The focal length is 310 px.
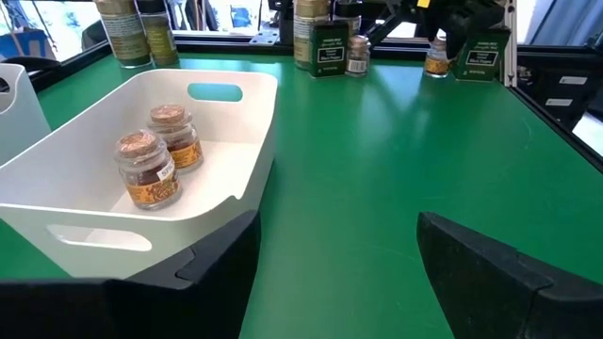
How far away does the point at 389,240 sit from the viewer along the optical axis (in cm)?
24.0

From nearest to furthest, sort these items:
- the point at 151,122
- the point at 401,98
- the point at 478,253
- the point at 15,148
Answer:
the point at 478,253, the point at 151,122, the point at 15,148, the point at 401,98

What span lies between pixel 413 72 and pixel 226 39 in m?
0.38

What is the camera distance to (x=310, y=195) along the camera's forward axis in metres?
0.28

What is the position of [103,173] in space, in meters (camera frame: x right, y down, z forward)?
(-0.164, 0.001, 0.248)

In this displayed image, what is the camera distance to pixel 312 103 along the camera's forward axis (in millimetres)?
429

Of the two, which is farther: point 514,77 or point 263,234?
point 514,77

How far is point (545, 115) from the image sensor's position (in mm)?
406

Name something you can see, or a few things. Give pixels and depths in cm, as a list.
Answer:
- white tray [239, 155]: 32.3 cm

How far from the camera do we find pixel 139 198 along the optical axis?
24.5cm

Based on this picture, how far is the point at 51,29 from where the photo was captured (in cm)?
257.9

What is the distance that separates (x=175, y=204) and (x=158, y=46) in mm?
396

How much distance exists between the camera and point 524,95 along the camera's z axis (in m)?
0.46

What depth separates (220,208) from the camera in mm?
155

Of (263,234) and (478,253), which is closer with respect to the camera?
(478,253)

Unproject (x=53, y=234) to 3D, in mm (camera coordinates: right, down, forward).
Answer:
(-138, 34, 166)

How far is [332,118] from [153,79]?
20.9cm

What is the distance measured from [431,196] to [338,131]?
137mm
